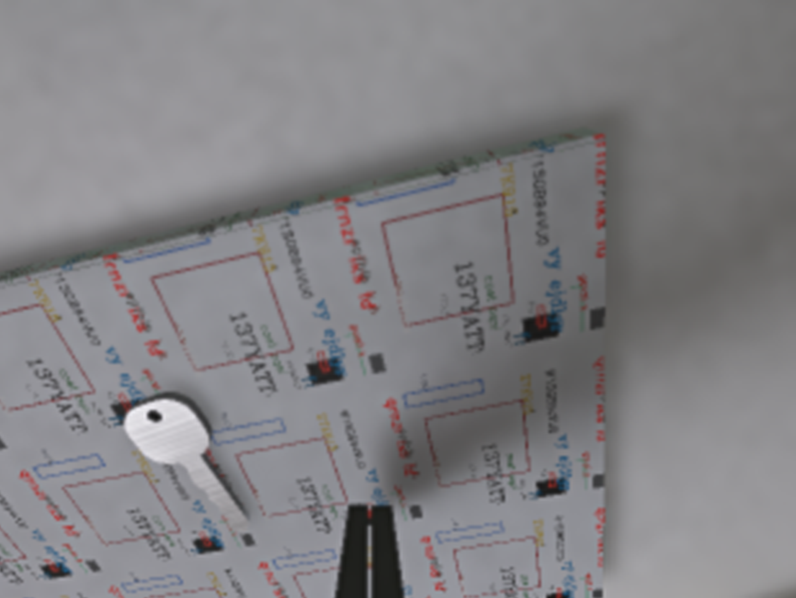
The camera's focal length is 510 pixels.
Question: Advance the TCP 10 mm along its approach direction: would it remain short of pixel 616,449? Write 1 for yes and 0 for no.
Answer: 1

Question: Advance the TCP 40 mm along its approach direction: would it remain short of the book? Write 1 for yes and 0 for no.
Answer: 0

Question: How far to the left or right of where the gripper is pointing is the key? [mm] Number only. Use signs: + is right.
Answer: -49

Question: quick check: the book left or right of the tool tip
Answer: left

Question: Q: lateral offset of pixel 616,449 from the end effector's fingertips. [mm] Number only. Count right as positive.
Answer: 74

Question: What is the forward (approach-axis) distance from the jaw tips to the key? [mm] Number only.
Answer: 12

